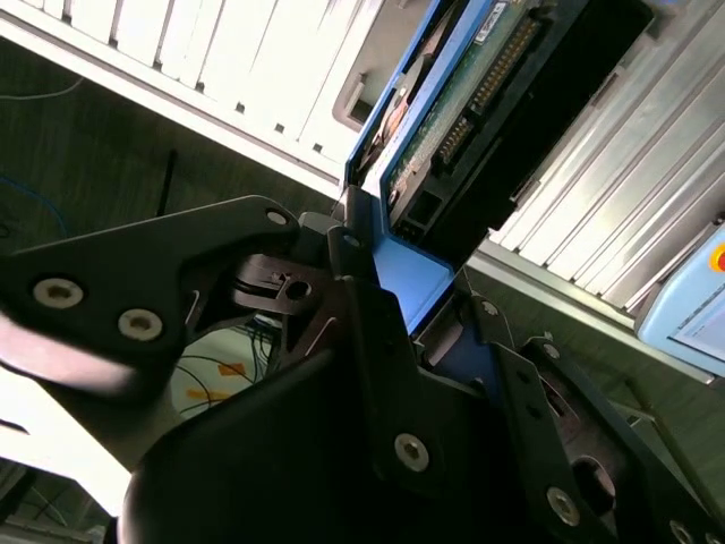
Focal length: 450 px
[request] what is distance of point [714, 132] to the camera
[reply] 41.5 centimetres or so.
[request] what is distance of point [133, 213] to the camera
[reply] 138.5 centimetres or so.
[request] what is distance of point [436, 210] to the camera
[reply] 12.4 centimetres or so.
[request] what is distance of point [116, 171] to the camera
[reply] 131.3 centimetres or so.
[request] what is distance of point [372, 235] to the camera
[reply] 13.4 centimetres or so.
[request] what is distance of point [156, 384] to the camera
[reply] 6.8 centimetres or so.
